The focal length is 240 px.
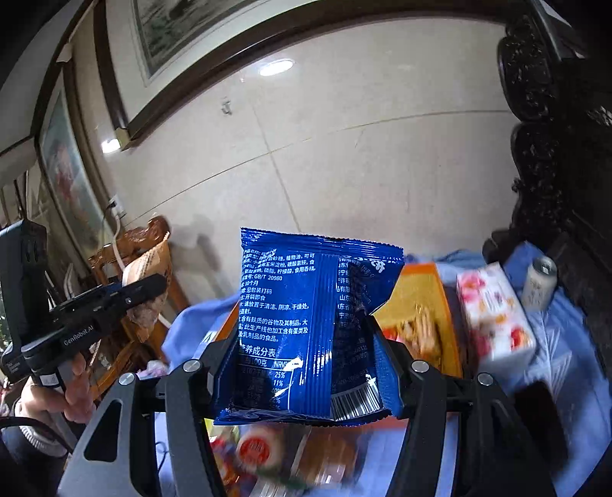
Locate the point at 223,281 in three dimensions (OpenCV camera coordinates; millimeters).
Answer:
(-253, 64, 687)

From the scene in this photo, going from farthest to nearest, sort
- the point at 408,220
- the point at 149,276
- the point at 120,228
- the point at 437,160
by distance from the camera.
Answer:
the point at 120,228 > the point at 408,220 > the point at 437,160 > the point at 149,276

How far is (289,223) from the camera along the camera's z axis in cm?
51.3

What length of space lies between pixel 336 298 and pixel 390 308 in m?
0.328

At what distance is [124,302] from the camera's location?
0.458 ft

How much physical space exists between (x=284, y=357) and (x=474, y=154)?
0.454 metres

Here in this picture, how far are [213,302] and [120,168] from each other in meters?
0.556

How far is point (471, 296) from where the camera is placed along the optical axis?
0.933ft

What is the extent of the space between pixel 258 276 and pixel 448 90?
1.416 ft

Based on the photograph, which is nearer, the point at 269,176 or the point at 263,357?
the point at 263,357

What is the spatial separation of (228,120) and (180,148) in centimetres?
15.8

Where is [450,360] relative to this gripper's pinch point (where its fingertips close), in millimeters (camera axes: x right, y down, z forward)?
(161, 77, 86)

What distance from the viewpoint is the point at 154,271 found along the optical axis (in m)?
0.175

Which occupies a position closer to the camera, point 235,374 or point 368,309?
point 235,374

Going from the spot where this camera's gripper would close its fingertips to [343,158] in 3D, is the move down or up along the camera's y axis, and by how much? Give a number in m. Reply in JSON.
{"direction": "up", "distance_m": 0.225}

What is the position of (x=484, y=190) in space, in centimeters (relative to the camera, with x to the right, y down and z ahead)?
(34.2, -13.5, 34.7)

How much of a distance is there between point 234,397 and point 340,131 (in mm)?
419

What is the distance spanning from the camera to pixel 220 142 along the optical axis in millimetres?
442

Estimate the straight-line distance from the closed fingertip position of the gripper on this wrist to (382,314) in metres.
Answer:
0.310

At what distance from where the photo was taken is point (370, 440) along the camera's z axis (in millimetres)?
236

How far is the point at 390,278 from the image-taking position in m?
0.110

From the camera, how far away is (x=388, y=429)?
0.240 m

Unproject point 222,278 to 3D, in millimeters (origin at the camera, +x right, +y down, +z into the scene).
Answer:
(-254, 52, 680)

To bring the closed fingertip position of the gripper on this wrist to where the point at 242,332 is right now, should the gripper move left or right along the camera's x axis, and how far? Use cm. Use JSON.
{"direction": "left", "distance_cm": 3.0}

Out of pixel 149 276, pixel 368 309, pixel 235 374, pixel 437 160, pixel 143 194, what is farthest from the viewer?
pixel 143 194

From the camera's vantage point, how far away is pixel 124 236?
53.3 cm

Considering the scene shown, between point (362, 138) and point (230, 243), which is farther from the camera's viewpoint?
point (230, 243)
